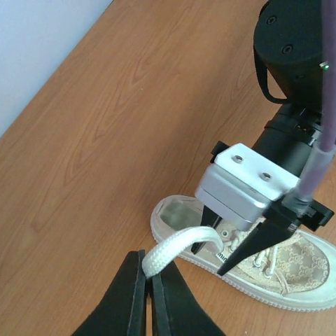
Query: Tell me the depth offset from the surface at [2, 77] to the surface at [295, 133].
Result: -274 millimeters
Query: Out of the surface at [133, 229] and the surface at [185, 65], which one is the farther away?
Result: The surface at [185, 65]
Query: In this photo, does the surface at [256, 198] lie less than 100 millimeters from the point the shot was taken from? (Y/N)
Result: N
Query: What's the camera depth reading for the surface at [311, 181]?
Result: 172 millimeters
